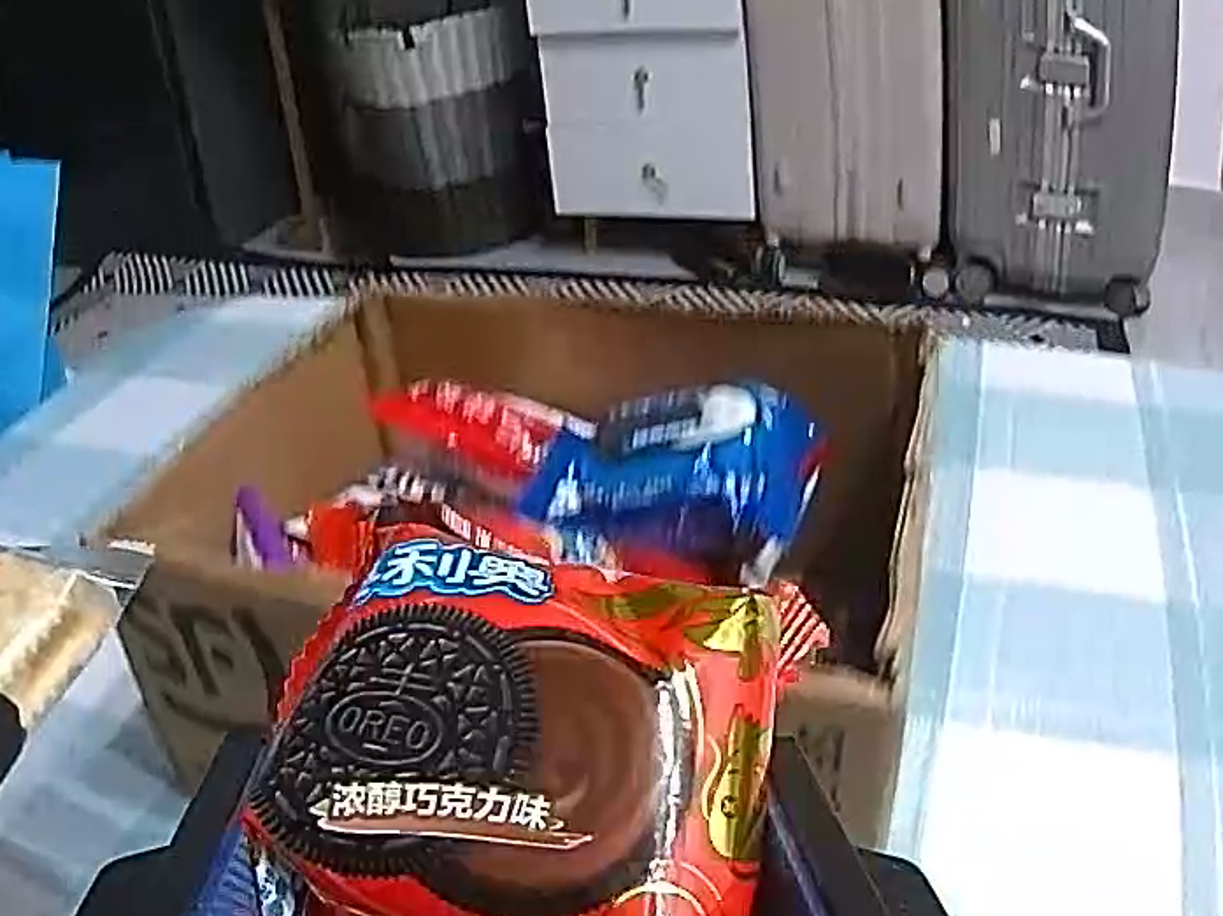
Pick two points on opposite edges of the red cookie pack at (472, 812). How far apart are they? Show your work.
Actual size ≈ 5.1 cm
Endpoints: (256, 769), (758, 870)
Size in pixels = sqrt((758 - 256)^2 + (870 - 769)^2) = 512 px
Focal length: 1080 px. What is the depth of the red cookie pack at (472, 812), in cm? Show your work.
Distance = focal length * actual size / size in pixels = 1080 * 5.1 / 512 = 10.8 cm
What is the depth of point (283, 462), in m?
0.38
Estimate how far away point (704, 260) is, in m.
2.03
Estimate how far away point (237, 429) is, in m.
0.35
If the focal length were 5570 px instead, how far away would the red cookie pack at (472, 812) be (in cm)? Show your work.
Distance = focal length * actual size / size in pixels = 5570 * 5.1 / 512 = 55.5 cm
